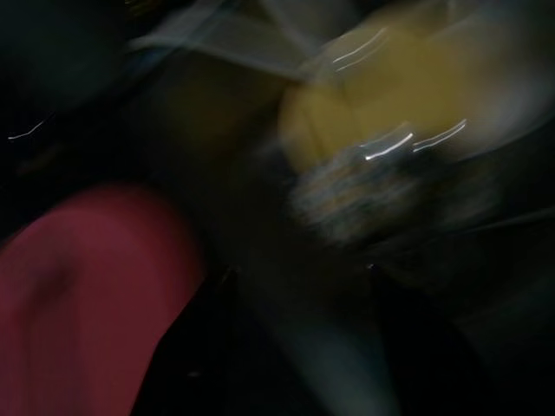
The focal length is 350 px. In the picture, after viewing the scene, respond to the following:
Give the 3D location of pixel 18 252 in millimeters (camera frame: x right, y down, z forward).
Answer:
(-184, 32, 246)

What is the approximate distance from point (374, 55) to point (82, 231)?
14.24 inches

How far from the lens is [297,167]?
0.443 m

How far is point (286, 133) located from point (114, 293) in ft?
0.996

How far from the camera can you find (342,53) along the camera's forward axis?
1.392 feet

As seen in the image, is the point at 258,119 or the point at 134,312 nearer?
the point at 134,312

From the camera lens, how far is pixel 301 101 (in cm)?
44.5

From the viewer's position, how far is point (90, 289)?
218 mm

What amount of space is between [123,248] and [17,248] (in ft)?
0.310

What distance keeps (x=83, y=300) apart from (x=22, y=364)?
2.29 inches

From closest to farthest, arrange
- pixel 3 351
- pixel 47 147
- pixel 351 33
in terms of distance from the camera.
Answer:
pixel 3 351
pixel 47 147
pixel 351 33

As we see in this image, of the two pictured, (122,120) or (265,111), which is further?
(265,111)

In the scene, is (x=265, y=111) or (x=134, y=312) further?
(x=265, y=111)

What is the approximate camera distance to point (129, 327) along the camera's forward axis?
0.642 ft

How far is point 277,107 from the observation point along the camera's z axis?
0.448m

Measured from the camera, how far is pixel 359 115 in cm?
42.8

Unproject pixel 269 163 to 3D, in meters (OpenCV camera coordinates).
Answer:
(-0.015, -0.056, 0.454)

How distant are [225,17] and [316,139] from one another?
0.170m

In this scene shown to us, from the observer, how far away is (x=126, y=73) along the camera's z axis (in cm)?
33.9

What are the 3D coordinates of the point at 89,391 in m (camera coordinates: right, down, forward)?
(-0.106, 0.103, 0.194)

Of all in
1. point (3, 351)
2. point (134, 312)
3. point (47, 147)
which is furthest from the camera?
point (47, 147)

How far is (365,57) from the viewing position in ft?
1.375

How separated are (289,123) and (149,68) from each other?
0.178 m
